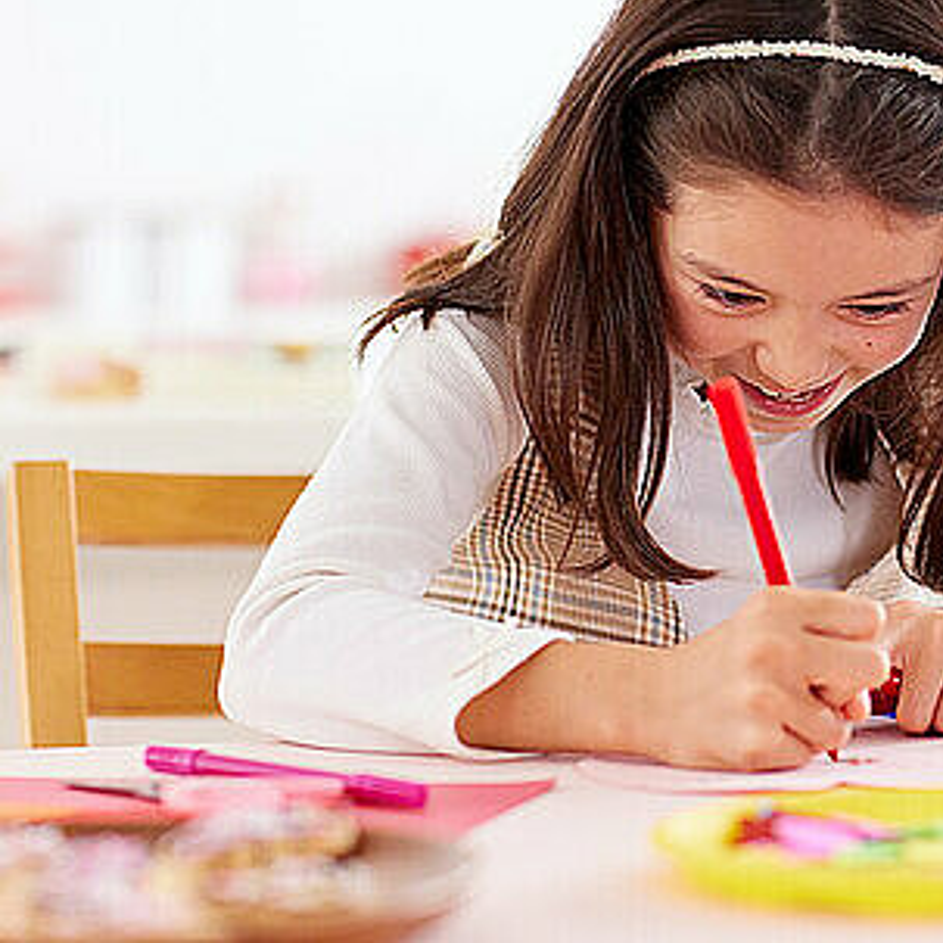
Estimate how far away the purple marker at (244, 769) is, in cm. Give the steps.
Edges: (144, 756), (429, 799)
Actual size parallel to the image plane ≈ 10.6 cm
Apparent size = √((429 - 144)² + (799 - 756)²) = 288 px
Focal length ≈ 4300 px
Depth = focal length × actual size / apparent size = 4300 × 10.6 / 288 = 158.3 cm
